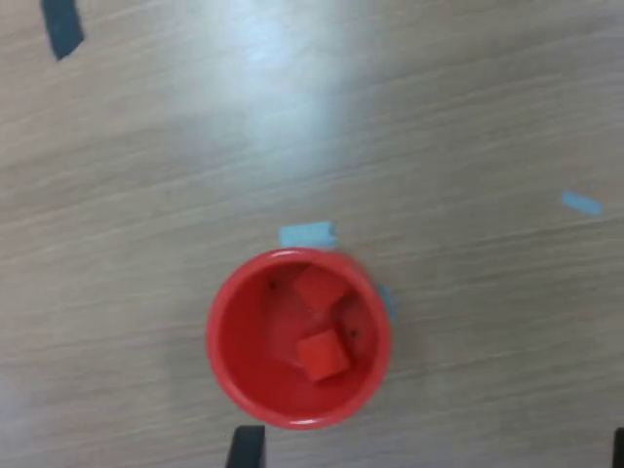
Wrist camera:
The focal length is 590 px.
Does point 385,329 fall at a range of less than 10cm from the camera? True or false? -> False
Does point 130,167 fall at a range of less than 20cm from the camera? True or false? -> False
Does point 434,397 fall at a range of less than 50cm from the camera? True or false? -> True
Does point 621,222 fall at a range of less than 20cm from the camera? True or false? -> False
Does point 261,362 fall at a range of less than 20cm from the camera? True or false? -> False
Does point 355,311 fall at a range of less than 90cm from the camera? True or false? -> True
